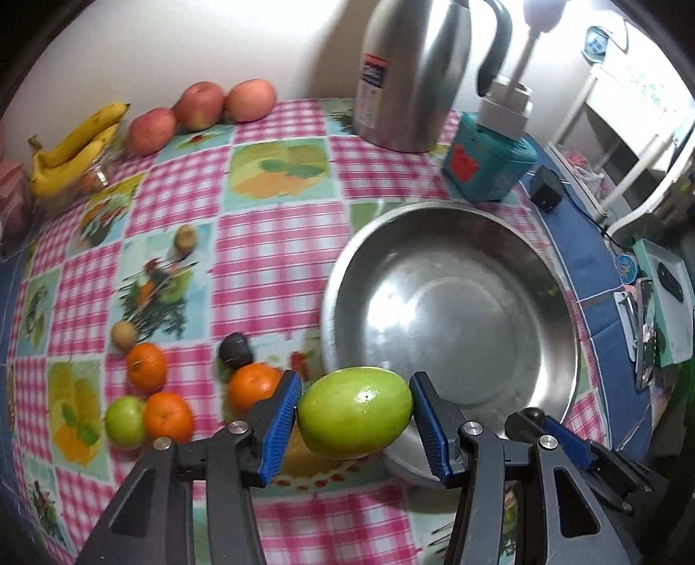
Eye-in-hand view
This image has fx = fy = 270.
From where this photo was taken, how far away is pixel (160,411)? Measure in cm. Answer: 13.1 centimeters
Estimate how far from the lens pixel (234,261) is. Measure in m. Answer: 0.209 meters
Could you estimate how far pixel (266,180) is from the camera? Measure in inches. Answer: 9.7 inches
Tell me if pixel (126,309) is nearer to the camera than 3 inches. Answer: Nope
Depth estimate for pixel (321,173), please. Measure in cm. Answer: 25.6 centimeters
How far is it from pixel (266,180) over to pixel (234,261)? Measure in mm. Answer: 101 millimeters
